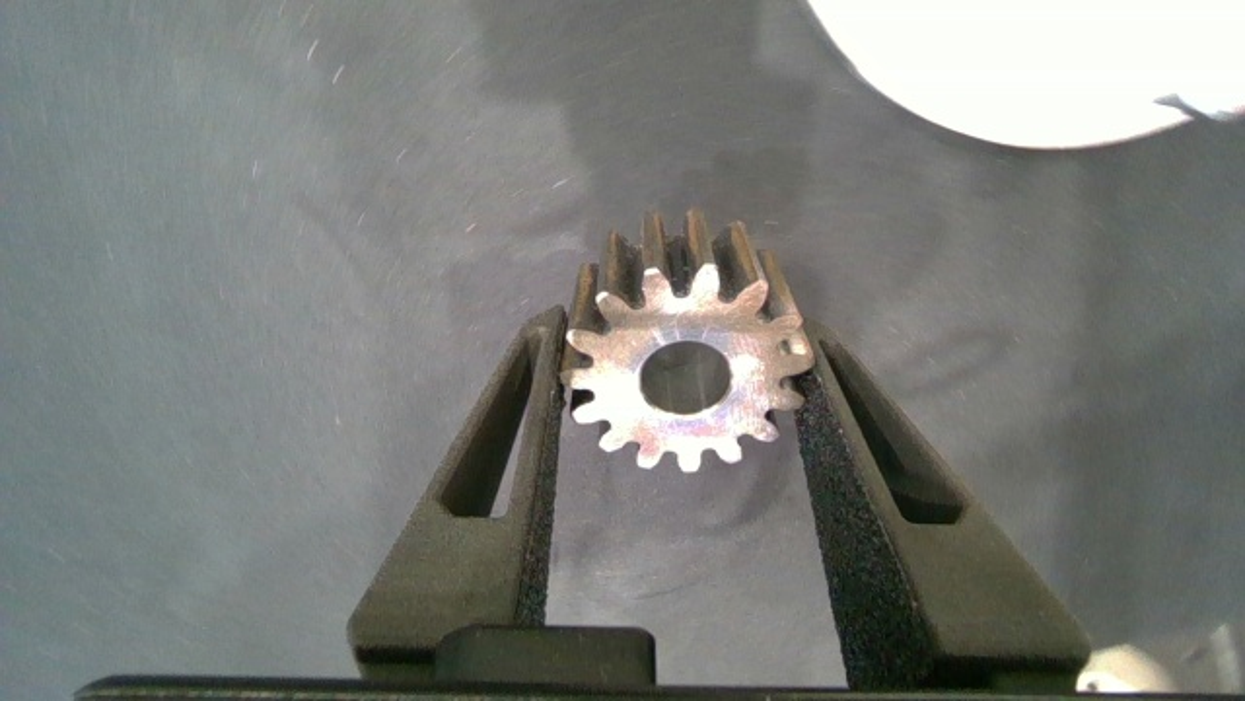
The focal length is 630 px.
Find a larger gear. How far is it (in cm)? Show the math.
Location: (689, 339)
Opposite edges: (571, 327), (811, 354)
Size in pixels = √((811 - 571)² + (354 - 327)²) = 242 px
Physical size ≈ 3.9 cm
Depth = focal length · physical size / size in pixels = 630 · 3.9 / 242 = 10.2 cm
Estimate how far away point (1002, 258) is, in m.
0.163
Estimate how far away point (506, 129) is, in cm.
14.3
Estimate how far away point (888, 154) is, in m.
0.149
